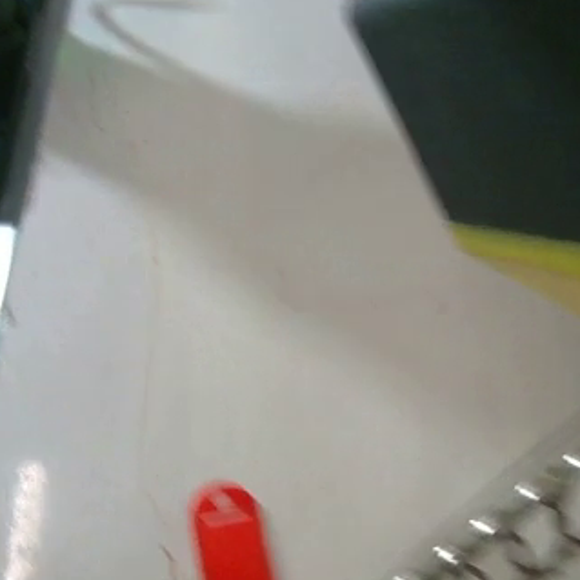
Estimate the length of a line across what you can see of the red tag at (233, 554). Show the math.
True size: about 2.1 cm
Opposite edges: (198, 562), (266, 548)
Size in the image = sqrt((266 - 198)^2 + (562 - 548)^2) = 69 px
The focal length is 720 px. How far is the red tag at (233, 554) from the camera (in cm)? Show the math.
Depth = focal length * true size / size in the image = 720 * 2.1 / 69 = 21.9 cm
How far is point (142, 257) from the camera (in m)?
0.288
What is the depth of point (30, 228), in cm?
28.9
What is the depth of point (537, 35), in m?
0.072
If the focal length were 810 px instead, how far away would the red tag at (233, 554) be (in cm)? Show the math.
Depth = focal length * true size / size in the image = 810 * 2.1 / 69 = 24.7 cm
